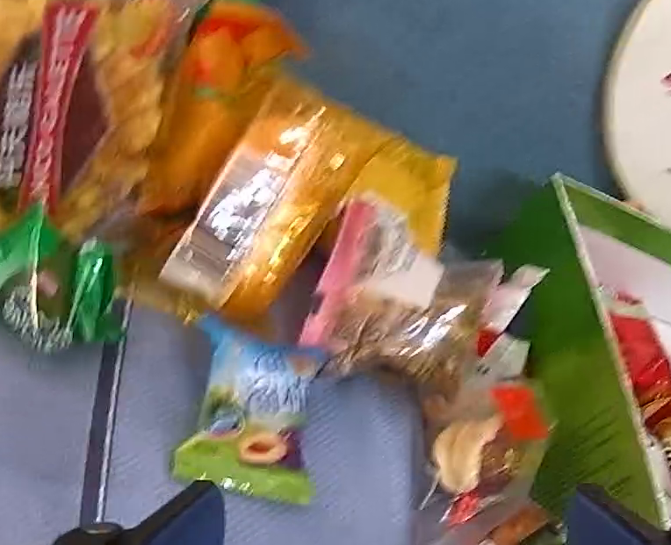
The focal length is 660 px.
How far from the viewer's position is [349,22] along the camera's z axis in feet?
0.93

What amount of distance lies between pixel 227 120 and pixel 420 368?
11.4 centimetres

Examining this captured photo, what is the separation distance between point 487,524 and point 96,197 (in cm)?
18.0

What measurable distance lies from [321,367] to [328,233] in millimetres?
58

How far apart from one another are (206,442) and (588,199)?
23.3cm

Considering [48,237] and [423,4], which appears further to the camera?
[423,4]

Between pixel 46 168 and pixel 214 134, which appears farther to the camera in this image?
pixel 214 134

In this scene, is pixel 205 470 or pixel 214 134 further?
pixel 214 134

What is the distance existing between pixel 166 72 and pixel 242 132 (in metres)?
0.04

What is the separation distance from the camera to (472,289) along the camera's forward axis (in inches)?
9.90

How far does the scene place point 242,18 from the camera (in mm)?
222

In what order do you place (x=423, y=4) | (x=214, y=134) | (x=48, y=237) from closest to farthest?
1. (x=48, y=237)
2. (x=214, y=134)
3. (x=423, y=4)

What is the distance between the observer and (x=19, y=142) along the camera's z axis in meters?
0.18

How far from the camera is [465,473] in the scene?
0.743ft

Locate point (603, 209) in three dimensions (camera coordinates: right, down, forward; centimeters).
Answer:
(14.3, -3.6, 33.2)

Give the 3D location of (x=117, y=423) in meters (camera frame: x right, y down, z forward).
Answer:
(-0.071, 0.047, 0.198)

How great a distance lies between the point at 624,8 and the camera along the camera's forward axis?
29.1 cm

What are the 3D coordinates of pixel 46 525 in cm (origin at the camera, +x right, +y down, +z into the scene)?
(-8.4, 7.0, 16.5)

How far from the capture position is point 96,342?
0.21 m

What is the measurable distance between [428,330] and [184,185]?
10.3 centimetres

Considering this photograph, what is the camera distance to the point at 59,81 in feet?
0.59

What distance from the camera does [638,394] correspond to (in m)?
0.31

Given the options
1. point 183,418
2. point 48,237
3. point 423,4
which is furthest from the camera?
point 423,4
